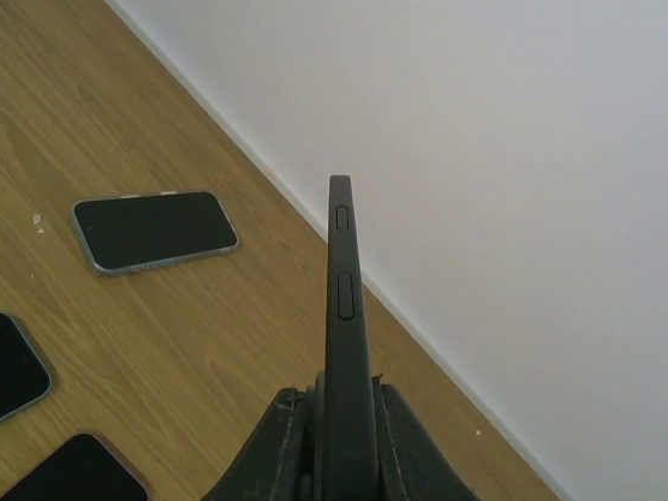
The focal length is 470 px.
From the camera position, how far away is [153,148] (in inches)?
19.77

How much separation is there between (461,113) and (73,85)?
0.401 metres

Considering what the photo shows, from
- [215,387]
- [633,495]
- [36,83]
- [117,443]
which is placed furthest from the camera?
[633,495]

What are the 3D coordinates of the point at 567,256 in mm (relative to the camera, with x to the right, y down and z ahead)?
(242, 6, 484)

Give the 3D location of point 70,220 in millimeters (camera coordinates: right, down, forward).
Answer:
(-227, -26, 402)

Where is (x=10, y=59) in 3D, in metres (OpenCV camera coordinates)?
(-0.317, -0.187, 0.455)

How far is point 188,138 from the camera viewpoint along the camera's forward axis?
541 mm

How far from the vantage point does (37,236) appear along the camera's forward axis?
379 mm

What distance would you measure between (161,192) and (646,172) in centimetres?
45.5

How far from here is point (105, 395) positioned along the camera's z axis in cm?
34.5

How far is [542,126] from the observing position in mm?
442

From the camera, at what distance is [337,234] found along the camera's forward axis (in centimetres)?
13.2

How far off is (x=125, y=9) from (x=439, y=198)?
0.482 metres

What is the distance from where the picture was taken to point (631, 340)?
491 millimetres

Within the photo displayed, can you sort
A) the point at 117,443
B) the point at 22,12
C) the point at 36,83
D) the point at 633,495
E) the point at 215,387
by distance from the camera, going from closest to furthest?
the point at 117,443 < the point at 215,387 < the point at 36,83 < the point at 22,12 < the point at 633,495

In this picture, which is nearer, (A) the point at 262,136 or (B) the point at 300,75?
(B) the point at 300,75

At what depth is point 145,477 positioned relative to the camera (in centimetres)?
33.2

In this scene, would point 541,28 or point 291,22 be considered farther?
point 291,22

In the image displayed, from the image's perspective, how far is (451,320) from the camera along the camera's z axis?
0.586 metres

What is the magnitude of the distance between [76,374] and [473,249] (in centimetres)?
40.6

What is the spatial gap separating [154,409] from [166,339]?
0.195 ft

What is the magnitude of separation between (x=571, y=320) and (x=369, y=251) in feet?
0.801

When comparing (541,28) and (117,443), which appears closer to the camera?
(117,443)
